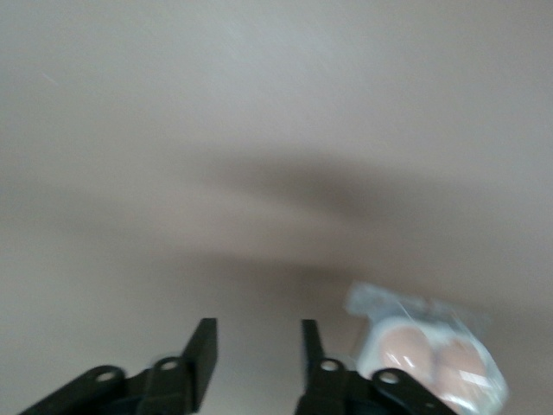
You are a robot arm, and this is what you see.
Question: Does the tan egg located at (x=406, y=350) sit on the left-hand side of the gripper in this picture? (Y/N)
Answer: N

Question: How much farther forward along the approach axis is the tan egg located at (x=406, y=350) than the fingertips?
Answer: around 0.11 metres

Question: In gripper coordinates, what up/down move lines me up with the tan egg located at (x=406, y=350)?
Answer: 0.06 metres down

